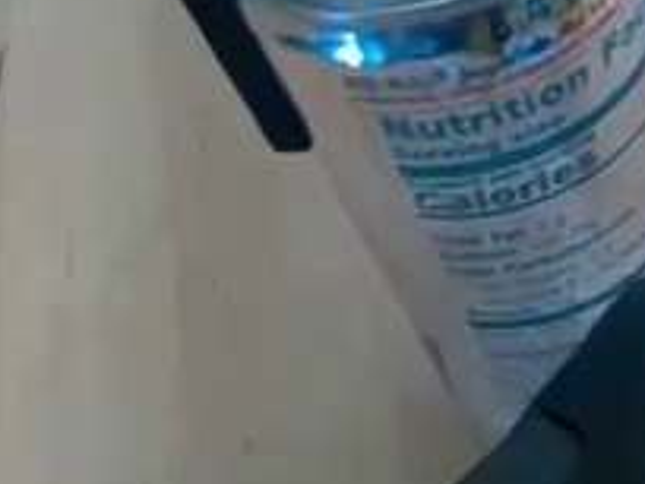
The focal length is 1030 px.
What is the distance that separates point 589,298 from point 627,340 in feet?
0.18

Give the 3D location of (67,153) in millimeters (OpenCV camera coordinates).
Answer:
(-70, -26, 320)

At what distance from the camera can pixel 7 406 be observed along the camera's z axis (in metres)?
0.28

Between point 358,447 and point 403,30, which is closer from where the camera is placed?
point 403,30

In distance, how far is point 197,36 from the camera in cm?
33.2

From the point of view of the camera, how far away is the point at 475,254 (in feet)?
0.44

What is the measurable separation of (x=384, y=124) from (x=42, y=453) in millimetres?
171

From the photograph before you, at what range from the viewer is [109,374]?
0.27 m

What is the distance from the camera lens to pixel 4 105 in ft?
1.12

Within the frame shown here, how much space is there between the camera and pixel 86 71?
33.9 centimetres

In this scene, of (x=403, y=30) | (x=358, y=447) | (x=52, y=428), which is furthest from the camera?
(x=52, y=428)

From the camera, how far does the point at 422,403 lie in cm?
23.5

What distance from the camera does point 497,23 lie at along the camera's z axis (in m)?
0.11

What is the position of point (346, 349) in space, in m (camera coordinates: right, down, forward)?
(0.007, 0.025, 0.250)

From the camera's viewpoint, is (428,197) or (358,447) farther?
(358,447)

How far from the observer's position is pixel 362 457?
234 mm

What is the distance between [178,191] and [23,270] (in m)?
0.04

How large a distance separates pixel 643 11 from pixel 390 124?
1.32 inches

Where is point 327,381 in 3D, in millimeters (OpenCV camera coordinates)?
(2, 32, 247)

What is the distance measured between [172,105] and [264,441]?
0.378 ft

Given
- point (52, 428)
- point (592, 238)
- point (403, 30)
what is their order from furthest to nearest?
point (52, 428) → point (592, 238) → point (403, 30)
